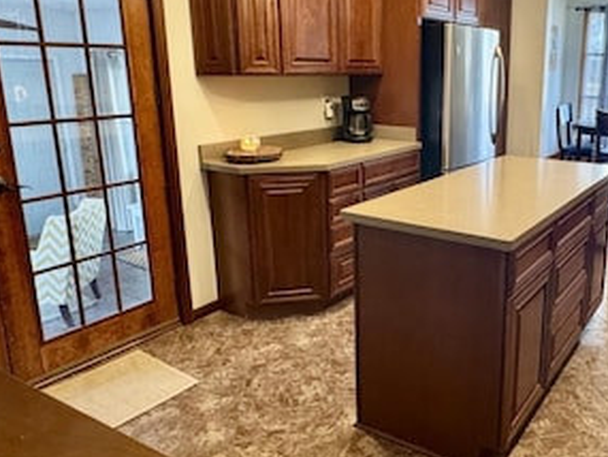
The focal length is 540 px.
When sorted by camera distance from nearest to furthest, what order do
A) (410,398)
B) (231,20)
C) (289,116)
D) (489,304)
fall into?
(489,304) → (410,398) → (231,20) → (289,116)

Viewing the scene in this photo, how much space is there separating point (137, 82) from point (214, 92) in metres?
0.44

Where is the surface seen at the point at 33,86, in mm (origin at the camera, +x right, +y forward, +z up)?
(-1109, 2649, 622)

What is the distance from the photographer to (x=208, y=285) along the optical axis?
345 cm

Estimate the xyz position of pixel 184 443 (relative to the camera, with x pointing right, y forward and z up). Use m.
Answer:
(-0.42, 2.34, -0.82)

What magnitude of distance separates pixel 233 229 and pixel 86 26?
1.22 m

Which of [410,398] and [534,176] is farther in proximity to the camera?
[534,176]

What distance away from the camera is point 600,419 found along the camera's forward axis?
210 cm

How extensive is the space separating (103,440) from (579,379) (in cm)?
214

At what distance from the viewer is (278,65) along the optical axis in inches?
126

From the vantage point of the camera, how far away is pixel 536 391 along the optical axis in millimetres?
2113

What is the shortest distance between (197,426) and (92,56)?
1733mm

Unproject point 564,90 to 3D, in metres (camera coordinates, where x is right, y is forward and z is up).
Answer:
(4.27, 8.10, 2.26)

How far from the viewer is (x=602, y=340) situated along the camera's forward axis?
2.69 meters

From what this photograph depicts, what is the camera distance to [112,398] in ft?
8.89

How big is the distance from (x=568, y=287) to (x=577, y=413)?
21.0 inches

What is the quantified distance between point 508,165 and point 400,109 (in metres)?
1.24

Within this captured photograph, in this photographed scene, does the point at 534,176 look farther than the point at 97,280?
No

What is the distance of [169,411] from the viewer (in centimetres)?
256

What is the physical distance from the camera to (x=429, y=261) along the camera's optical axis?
1.82m

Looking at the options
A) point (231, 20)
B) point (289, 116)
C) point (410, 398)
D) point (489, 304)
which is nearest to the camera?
point (489, 304)

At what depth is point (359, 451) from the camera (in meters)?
2.14

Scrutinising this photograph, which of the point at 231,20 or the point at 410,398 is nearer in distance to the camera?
the point at 410,398
